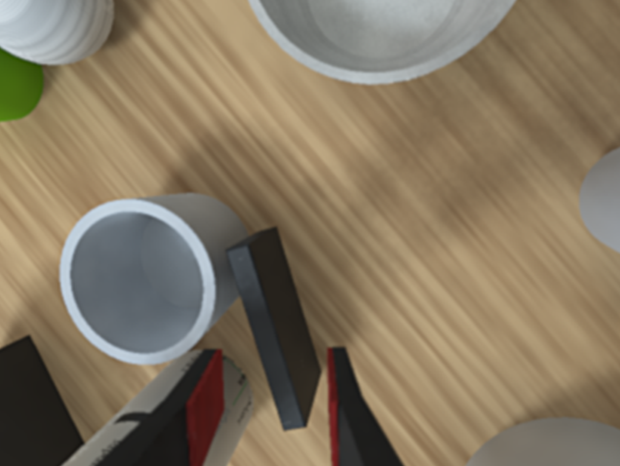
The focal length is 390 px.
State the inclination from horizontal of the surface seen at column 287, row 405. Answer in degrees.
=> 0
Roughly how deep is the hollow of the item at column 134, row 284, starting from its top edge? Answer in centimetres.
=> 4.7
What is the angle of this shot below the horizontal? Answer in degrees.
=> 76
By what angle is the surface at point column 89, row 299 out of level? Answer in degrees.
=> 89
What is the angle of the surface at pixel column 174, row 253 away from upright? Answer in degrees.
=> 90
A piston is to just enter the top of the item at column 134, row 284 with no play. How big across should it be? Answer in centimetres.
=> 5.9
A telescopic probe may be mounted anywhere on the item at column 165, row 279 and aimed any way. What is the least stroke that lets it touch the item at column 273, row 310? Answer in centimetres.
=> 0.4
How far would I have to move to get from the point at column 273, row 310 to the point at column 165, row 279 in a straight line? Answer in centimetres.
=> 7.7
